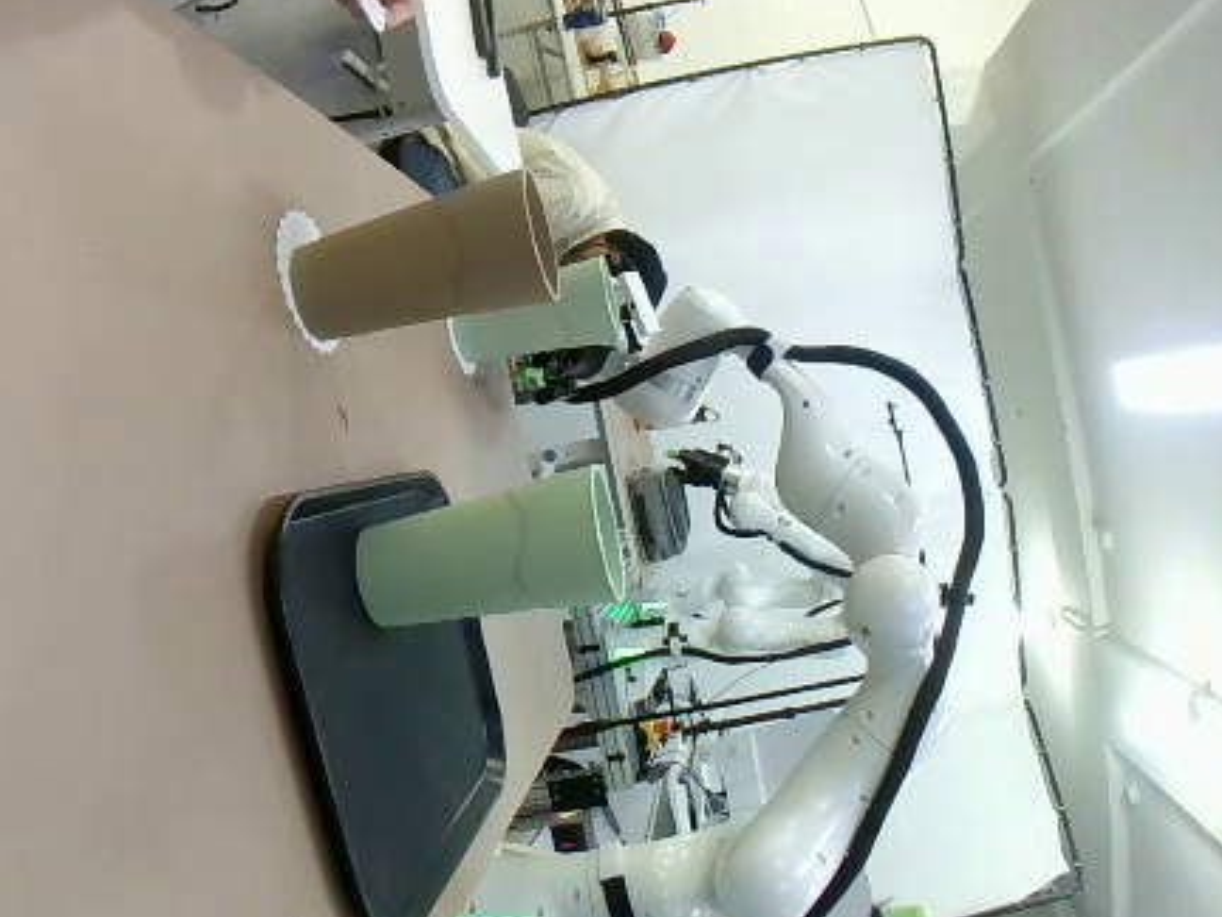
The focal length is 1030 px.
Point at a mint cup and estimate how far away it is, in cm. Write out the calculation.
Position in the image: (538, 547)
Opposite edges: (480, 498), (497, 613)
Span in the image = sqrt((497 - 480)**2 + (613 - 498)**2) = 116 px
Real span ~ 7.0 cm
Depth = focal length * real span / span in the image = 1030 * 7.0 / 116 = 62.2 cm
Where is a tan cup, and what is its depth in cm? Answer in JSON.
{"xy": [468, 250], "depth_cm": 57.5}
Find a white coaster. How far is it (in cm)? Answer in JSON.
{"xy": [298, 230], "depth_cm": 62.2}
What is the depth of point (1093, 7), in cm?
292.0
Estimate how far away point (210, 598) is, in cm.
45.3
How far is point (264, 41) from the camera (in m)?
2.66
